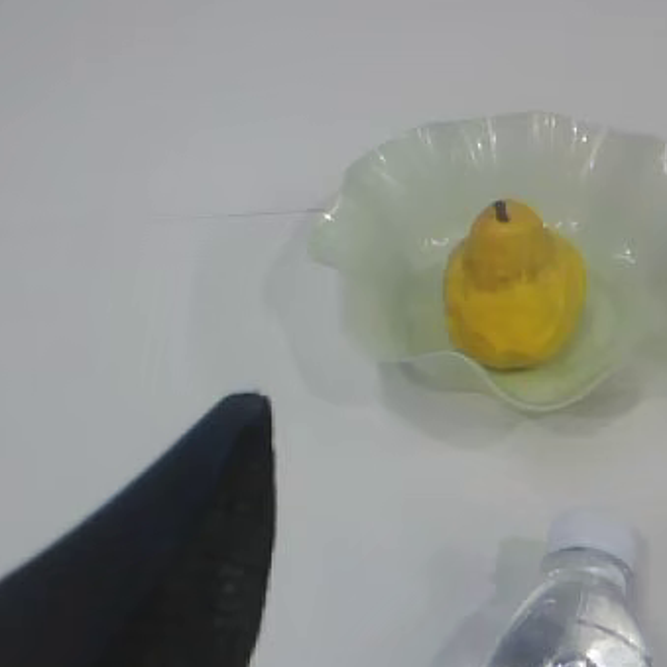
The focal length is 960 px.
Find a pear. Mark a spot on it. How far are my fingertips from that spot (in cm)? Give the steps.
Where the fingertips would meet: at (483, 459), depth ~ 12.0 cm
Pear: at (514, 290), depth ~ 43.0 cm
Forward = object depth - fingertip depth = 43.0 - 12.0 = 31.0 cm
Right of the fingertips ~ 1.9 cm
Down from the fingertips ~ 0.6 cm
Distance = sqrt(forward**2 + right**2 + down**2) = sqrt(31.0**2 + 1.9**2 + 0.6**2) = 31.1 cm
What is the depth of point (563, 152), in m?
0.55
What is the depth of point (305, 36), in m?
0.74
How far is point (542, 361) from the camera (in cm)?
45.1
